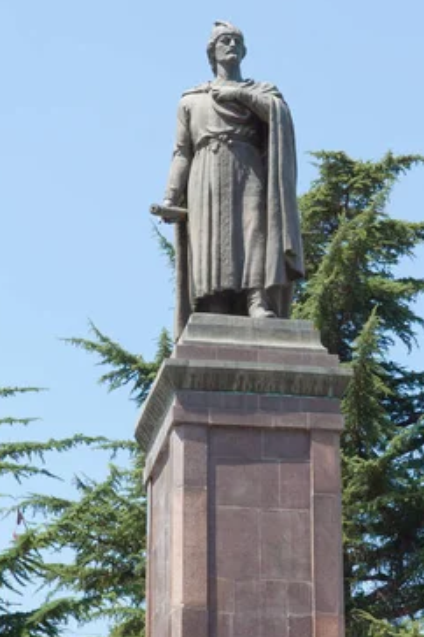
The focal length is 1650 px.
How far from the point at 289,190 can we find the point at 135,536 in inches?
442

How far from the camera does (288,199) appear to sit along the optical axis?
13458 mm

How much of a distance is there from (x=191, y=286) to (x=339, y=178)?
13.5 metres

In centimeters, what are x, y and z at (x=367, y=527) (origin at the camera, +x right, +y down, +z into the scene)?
(226, 304, 2390)

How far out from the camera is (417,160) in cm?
2702

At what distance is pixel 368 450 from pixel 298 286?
325 cm

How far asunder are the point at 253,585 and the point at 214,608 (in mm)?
333

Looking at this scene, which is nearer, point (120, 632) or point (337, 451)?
point (337, 451)

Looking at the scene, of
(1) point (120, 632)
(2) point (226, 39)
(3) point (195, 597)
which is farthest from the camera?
(1) point (120, 632)

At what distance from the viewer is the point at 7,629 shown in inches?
890

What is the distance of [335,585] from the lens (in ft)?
39.5

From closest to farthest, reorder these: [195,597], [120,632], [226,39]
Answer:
1. [195,597]
2. [226,39]
3. [120,632]

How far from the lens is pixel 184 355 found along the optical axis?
12.6m

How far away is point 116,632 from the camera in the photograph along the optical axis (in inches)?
921

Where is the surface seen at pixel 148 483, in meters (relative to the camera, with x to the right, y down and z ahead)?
(-0.53, 1.38, 13.76)

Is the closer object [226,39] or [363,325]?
[226,39]

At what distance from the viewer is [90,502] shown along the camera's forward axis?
24048mm

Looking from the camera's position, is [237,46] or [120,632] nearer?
[237,46]

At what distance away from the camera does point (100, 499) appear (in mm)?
24154

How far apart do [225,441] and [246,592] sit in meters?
1.16

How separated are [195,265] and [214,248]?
0.75 ft

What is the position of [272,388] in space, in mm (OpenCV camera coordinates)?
(460, 533, 12512)

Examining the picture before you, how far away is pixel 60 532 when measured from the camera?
933 inches
